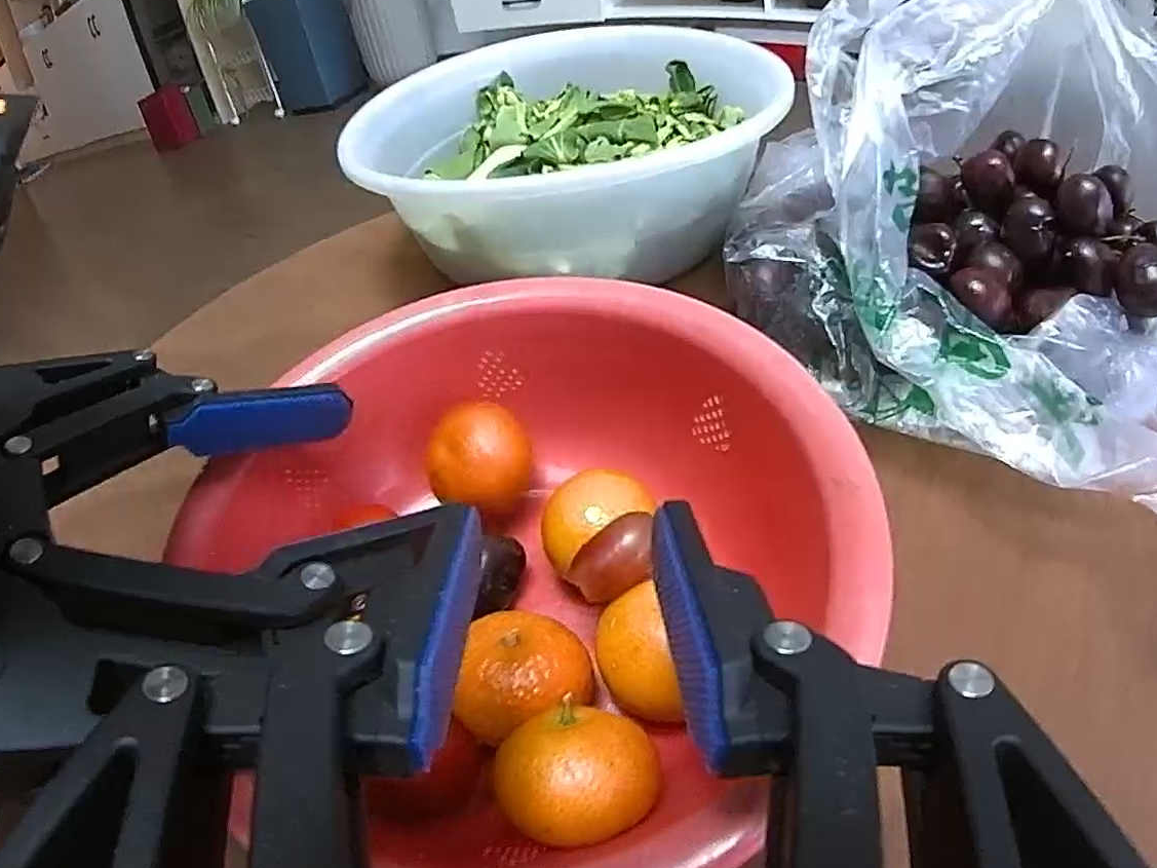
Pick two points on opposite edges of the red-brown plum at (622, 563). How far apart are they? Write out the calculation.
Actual span: about 1.8 cm
Edges: (597, 533), (639, 584)
Span in the image = sqrt((639 - 597)^2 + (584 - 533)^2) = 66 px
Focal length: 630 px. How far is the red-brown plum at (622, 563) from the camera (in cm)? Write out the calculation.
Depth = focal length * actual span / span in the image = 630 * 1.8 / 66 = 17.2 cm
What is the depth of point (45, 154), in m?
3.33
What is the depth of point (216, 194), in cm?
191.9
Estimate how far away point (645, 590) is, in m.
0.15
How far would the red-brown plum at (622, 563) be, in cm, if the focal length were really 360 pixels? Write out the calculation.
Depth = focal length * actual span / span in the image = 360 * 1.8 / 66 = 9.8 cm
